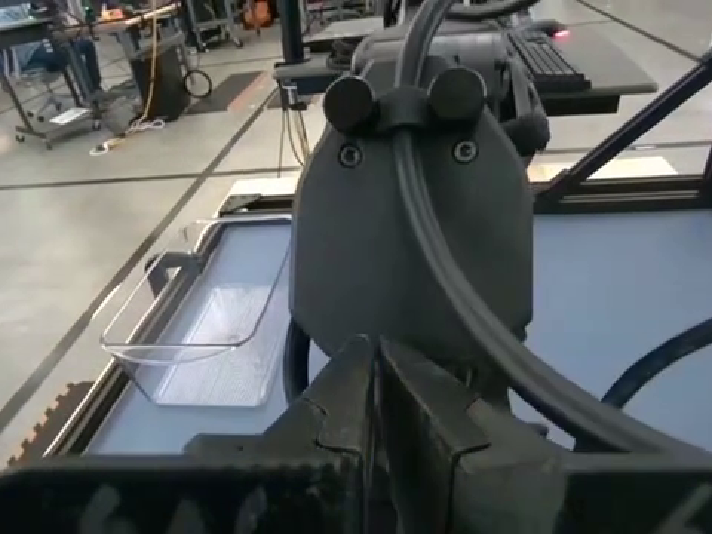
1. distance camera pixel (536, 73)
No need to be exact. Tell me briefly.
Depth: 40 inches.
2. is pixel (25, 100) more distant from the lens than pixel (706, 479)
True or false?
True
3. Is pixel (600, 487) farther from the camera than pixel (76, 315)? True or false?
False
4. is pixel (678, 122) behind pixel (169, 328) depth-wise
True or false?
True
